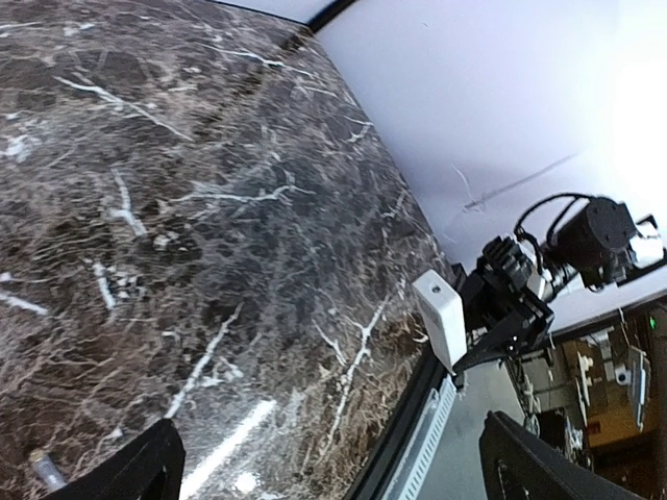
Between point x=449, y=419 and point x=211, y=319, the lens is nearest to point x=211, y=319.
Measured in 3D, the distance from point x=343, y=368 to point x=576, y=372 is 174.9 in.
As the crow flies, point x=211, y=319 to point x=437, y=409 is 16.4 in.
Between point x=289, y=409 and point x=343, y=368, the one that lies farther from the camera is point x=343, y=368.
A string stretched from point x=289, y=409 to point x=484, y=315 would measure 8.8 in.
